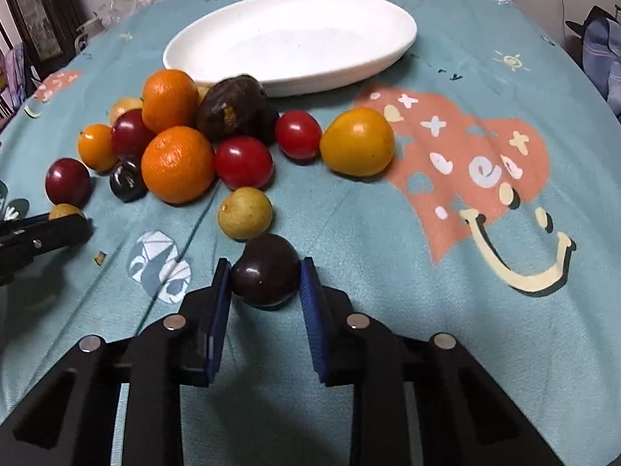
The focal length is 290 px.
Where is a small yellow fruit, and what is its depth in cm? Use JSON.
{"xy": [246, 211], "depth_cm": 13.7}
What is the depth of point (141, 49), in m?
0.381
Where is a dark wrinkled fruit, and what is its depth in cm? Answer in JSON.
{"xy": [264, 278], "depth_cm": 10.8}
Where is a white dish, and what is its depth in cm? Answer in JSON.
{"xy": [298, 40], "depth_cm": 27.7}
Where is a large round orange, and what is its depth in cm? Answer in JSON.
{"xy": [177, 160], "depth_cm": 15.2}
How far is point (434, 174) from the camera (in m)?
0.142
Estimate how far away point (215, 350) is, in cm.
7.1
